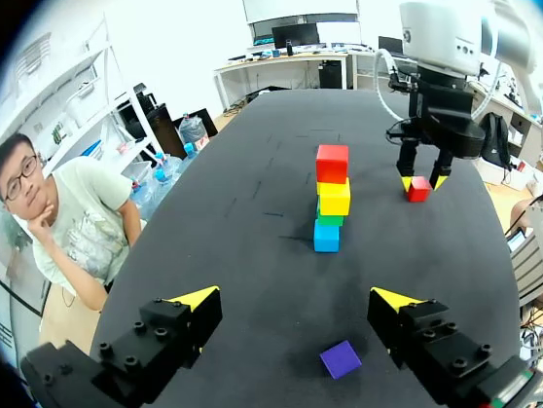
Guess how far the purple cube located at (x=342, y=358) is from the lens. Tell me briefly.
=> Around 5.5 inches.
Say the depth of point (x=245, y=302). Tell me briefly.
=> About 8.9 inches.
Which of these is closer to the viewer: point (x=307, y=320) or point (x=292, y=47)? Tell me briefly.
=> Point (x=307, y=320) is nearer.
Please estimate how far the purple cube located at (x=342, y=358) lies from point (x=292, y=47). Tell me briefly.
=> Around 109.8 inches, point to point.
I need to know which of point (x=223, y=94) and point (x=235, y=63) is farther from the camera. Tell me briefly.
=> That would be point (x=223, y=94).
